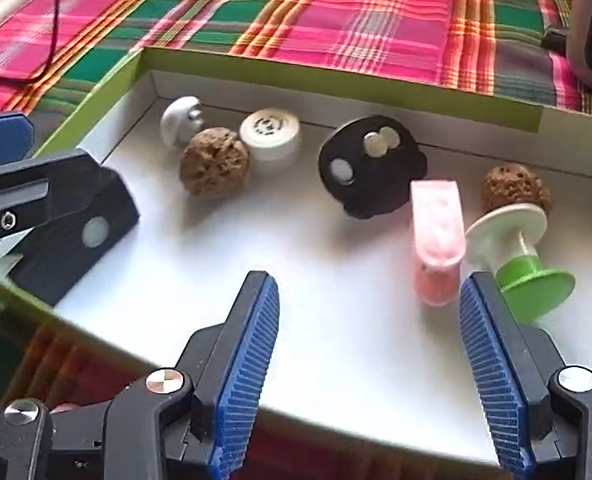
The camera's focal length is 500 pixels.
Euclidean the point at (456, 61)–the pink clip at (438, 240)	15 cm
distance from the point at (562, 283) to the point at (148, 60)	22 cm
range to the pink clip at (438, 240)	17 cm
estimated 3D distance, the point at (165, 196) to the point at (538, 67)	22 cm
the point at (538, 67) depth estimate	26 cm
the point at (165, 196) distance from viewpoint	22 cm
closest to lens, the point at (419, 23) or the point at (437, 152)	the point at (437, 152)
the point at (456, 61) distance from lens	27 cm
